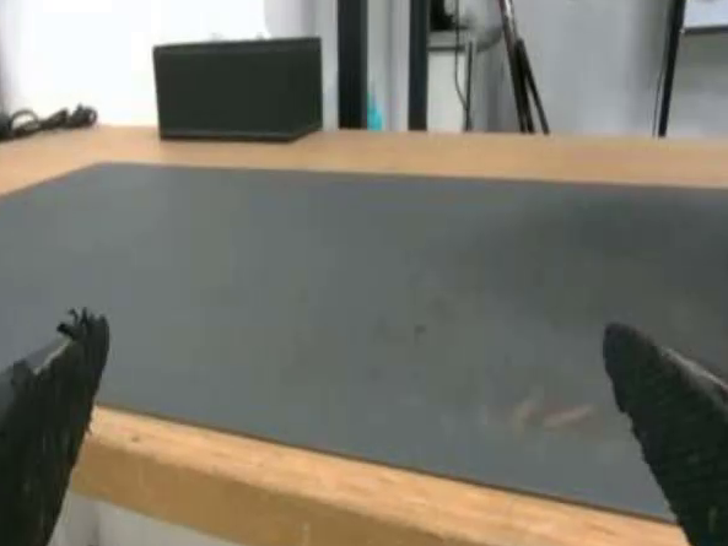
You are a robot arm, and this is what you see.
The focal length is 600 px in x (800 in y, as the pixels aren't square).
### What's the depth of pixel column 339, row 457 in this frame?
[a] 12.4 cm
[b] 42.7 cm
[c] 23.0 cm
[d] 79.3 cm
c

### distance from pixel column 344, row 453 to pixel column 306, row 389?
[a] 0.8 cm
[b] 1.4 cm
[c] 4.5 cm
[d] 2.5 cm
c

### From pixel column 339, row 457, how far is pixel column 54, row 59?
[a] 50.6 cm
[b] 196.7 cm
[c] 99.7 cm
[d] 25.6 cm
c

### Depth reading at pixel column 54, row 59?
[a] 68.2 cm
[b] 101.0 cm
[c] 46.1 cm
b

